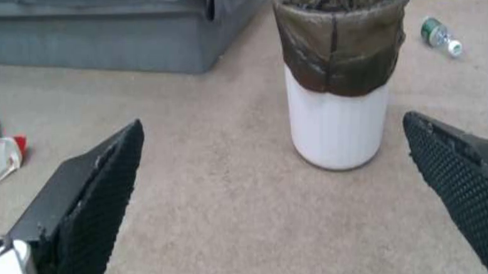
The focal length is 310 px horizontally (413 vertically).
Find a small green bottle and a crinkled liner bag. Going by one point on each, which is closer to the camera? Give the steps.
Small green bottle: at (435, 33), depth ~ 95.6 cm
Crinkled liner bag: at (339, 19), depth ~ 48.5 cm
Depths: 48.5 < 95.6
Closer: crinkled liner bag
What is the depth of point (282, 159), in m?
0.67
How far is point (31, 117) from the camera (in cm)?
96.2
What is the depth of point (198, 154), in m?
0.73
